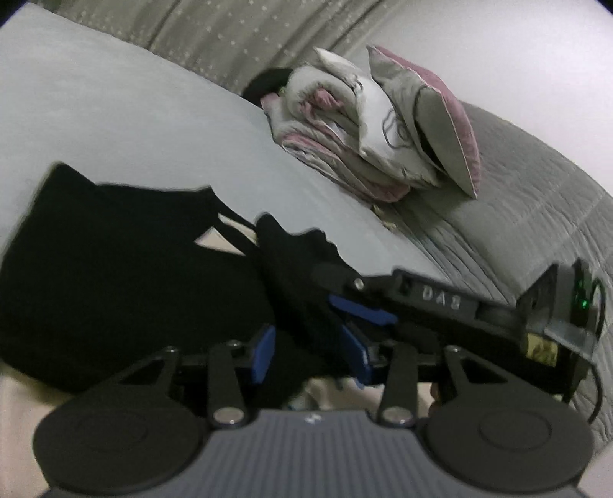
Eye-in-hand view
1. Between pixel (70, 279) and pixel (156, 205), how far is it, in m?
0.105m
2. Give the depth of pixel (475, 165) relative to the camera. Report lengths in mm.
749mm
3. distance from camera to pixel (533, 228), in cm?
67.2cm
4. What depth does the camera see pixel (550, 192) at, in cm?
67.2cm
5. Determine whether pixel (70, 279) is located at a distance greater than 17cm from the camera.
No
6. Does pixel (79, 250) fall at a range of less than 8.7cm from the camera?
No
